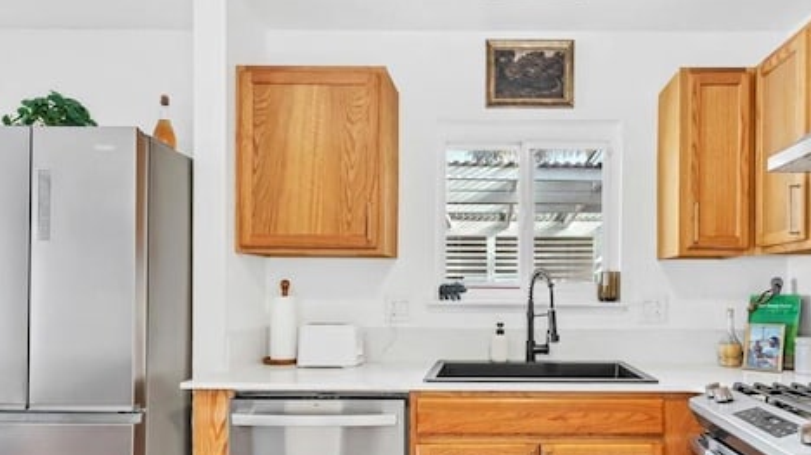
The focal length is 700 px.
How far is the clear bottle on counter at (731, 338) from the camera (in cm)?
302.5
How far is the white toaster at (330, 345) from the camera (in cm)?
289.6
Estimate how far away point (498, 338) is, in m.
3.014
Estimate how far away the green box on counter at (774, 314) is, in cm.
296.7
